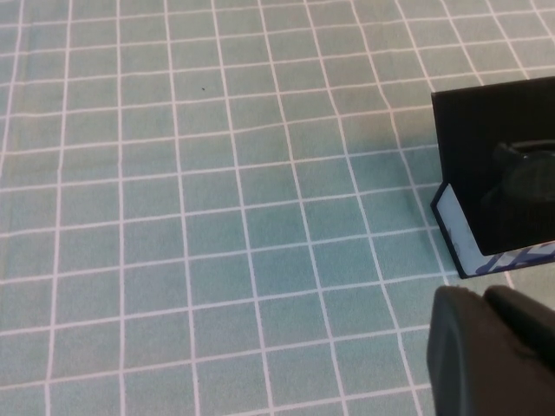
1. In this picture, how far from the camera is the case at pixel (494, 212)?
14.7 inches
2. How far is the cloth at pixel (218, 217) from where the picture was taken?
16.5 inches
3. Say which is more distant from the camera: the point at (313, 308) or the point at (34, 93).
the point at (34, 93)
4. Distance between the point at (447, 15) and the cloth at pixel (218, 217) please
13.1 inches
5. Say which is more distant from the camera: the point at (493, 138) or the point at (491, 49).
the point at (491, 49)
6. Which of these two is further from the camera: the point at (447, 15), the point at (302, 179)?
the point at (447, 15)
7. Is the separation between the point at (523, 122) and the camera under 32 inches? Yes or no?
yes
